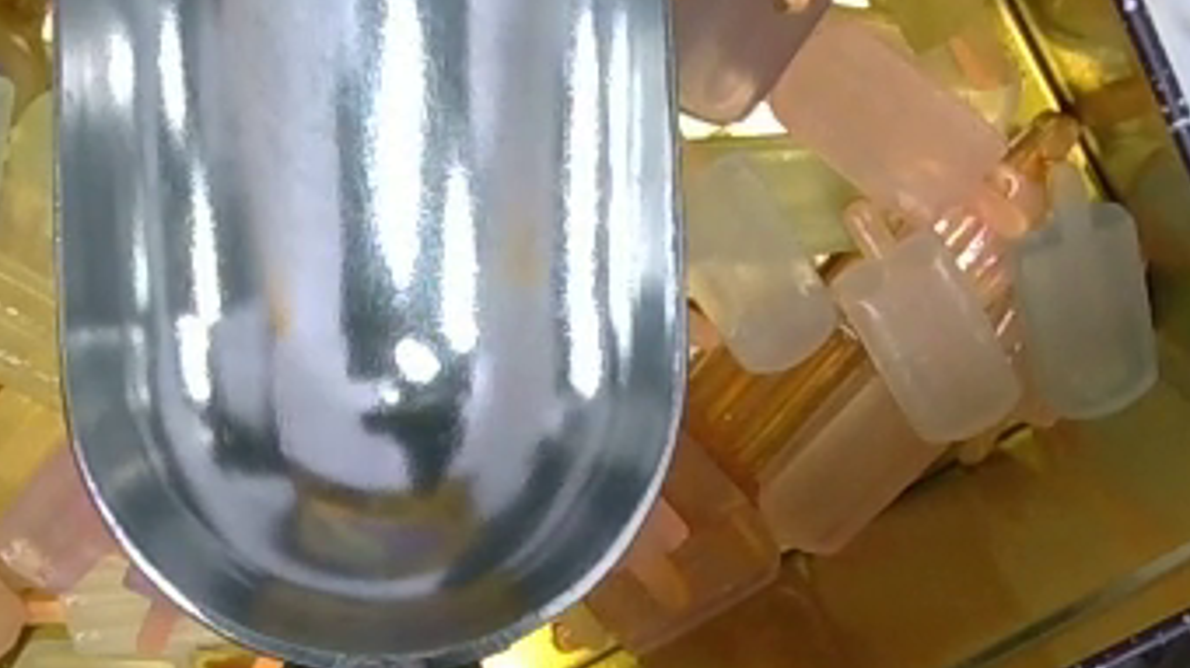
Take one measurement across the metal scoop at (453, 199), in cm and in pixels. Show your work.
True size ~ 5.6 cm
Edges: (60, 212), (672, 192)
Size in pixels = sqrt((672 - 60)**2 + (212 - 192)**2) = 612 px
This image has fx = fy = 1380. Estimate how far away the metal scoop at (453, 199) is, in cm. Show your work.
Depth = focal length * true size / size in pixels = 1380 * 5.6 / 612 = 12.6 cm
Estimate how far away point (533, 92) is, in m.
0.131
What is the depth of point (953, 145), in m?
0.159
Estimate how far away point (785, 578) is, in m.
0.192
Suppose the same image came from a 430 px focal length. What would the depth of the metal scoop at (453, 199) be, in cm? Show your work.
Depth = focal length * true size / size in pixels = 430 * 5.6 / 612 = 3.9 cm
